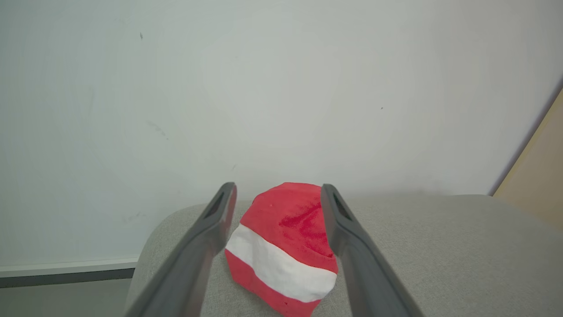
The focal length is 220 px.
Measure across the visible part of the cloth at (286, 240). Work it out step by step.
Physical size ≈ 12.2 cm
Edge pixels: (246, 211), (336, 276)
Size in pixels = √((336 − 246)² + (276 − 211)²) = 111 px
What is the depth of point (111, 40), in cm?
34.0
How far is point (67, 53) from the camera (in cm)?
33.0
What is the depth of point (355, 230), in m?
0.08
